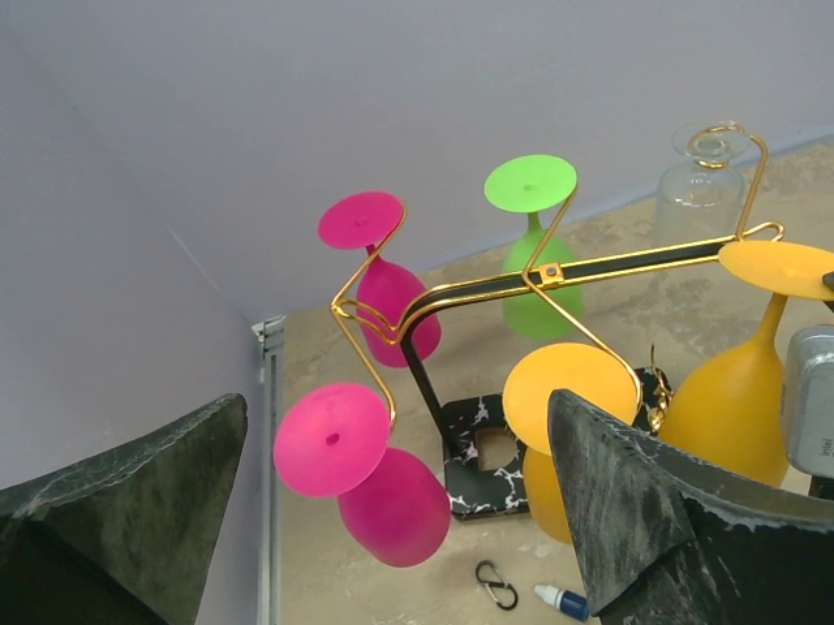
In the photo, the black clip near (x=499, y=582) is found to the right of the gripper.
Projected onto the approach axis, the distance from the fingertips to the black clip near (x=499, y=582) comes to 0.060 m.
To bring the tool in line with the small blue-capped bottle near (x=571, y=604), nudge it right.
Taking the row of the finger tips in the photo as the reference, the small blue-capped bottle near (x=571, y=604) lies below it.
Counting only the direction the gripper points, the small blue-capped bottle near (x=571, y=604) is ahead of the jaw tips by 0.033 m.
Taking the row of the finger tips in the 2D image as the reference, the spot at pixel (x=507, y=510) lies below it.
